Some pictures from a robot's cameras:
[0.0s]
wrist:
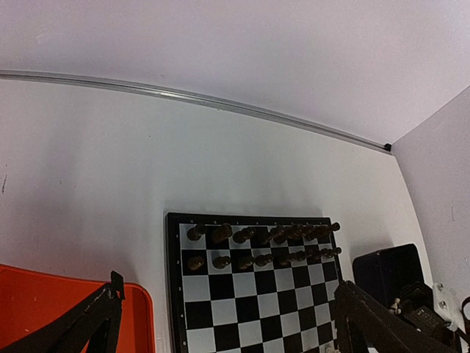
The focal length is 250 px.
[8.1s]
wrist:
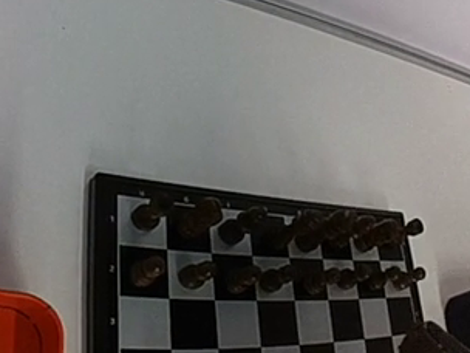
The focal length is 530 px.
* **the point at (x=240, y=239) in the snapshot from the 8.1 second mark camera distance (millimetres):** 356
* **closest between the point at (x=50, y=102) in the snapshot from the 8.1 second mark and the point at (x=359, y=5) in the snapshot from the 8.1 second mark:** point at (x=50, y=102) in the snapshot from the 8.1 second mark
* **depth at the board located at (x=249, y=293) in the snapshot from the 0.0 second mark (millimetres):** 291
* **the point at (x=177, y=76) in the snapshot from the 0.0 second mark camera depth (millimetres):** 422
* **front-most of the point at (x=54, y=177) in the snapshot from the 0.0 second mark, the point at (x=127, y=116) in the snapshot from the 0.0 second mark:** point at (x=54, y=177) in the snapshot from the 0.0 second mark
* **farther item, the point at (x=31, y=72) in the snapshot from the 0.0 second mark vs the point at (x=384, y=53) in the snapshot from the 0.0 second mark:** point at (x=384, y=53) in the snapshot from the 0.0 second mark
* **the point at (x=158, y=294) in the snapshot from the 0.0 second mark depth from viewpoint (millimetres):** 261
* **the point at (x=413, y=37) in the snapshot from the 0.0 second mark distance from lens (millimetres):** 358
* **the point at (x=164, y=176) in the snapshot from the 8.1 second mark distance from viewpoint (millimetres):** 367
